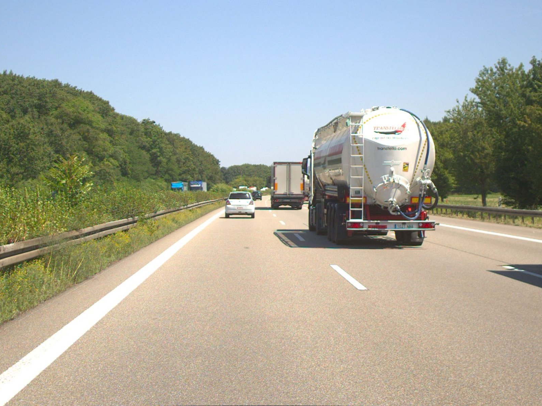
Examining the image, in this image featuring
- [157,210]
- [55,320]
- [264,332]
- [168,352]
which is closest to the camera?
[168,352]

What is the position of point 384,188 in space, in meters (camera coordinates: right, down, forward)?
(2.90, -0.36, 29.85)

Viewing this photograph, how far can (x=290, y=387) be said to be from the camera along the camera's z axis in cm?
894

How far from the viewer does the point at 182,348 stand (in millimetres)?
11149

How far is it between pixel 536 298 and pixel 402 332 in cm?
473

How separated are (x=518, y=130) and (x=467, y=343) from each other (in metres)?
68.8

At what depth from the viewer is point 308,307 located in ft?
49.8

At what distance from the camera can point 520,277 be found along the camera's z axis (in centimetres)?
2066

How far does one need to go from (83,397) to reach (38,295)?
685 cm

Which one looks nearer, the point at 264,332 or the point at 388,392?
the point at 388,392

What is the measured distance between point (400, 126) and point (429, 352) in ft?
62.5

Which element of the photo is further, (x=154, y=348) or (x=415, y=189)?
(x=415, y=189)

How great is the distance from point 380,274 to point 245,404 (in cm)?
1297

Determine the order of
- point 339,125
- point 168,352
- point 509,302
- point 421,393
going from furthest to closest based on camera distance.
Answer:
point 339,125 → point 509,302 → point 168,352 → point 421,393

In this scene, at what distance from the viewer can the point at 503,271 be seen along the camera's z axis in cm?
2175

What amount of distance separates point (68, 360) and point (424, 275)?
37.6ft

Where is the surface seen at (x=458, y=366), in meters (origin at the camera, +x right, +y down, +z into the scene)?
(1.61, 1.41, 10.04)

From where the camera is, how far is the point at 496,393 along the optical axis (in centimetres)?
874

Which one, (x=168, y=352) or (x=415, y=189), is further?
(x=415, y=189)

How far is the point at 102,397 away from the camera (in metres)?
8.45

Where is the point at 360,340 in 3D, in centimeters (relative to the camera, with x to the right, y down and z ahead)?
(91, 138, 1172)

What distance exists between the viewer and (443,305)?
15.5 meters

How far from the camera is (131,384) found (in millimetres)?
9050
